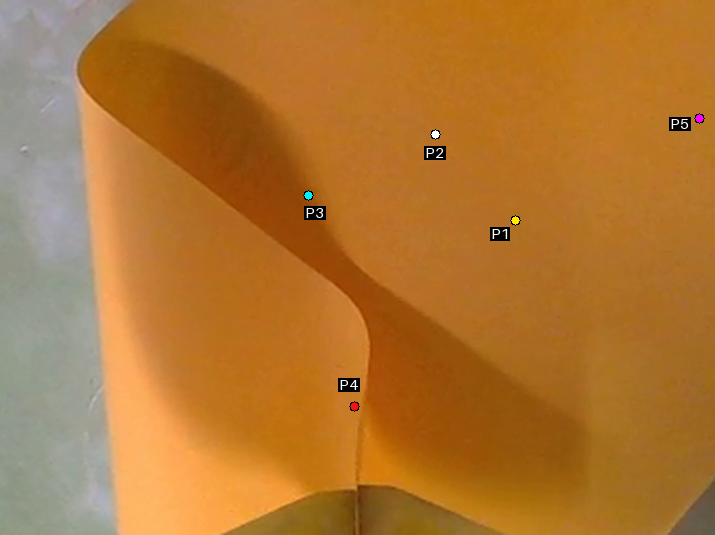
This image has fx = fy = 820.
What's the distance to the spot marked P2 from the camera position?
10.2 cm
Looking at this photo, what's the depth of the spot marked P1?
9.8 cm
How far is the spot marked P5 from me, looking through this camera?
9.3 cm
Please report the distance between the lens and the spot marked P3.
10.7 cm
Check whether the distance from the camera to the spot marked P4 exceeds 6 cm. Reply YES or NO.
YES
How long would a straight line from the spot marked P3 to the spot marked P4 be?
2.8 cm
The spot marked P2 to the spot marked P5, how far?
3.1 cm
